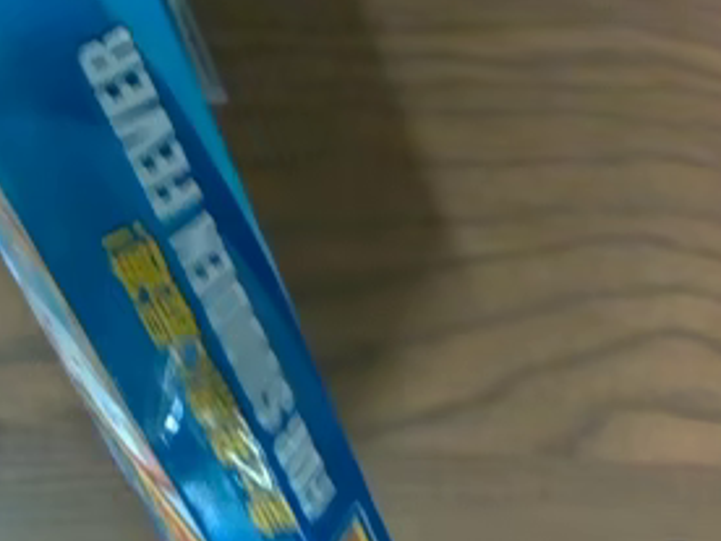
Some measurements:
Point (35, 524): less than 0.09 meters from camera?
Answer:
No
Could you estimate how far point (518, 375) is from the camera?
Answer:
0.252 meters
Give me the depth of point (390, 343).
Answer:
0.229 meters
